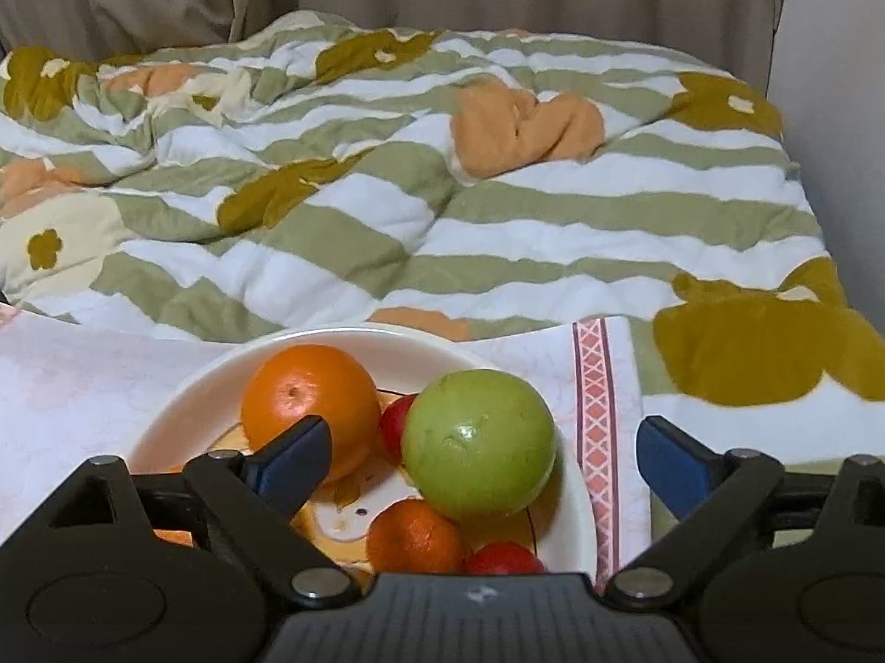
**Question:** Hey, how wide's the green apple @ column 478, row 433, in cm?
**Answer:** 5.4

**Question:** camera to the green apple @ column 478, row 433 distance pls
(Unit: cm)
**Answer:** 17.7

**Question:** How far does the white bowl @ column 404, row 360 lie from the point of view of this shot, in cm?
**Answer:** 24.6

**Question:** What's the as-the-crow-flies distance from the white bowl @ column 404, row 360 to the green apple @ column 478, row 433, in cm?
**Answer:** 7.8

